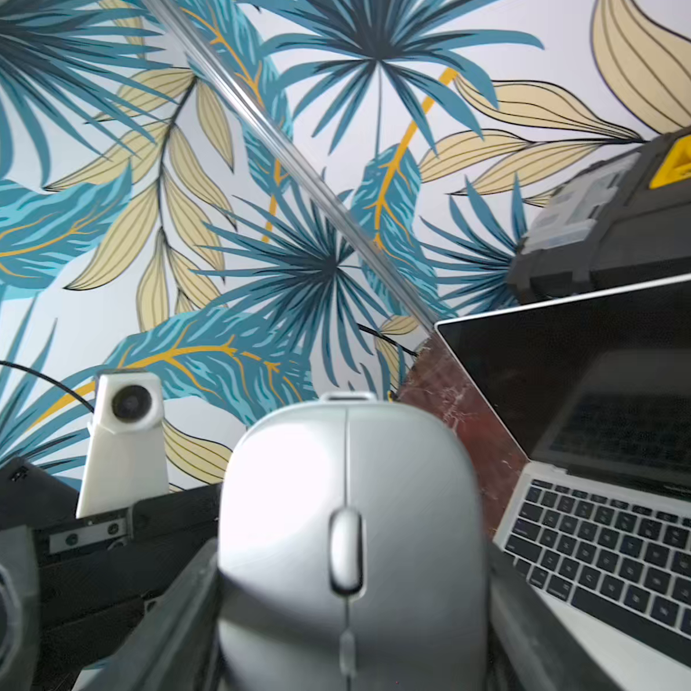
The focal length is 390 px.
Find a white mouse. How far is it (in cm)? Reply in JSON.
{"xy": [353, 539], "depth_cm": 7.3}
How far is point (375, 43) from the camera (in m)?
0.573
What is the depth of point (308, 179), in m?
0.832
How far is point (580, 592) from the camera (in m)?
0.342
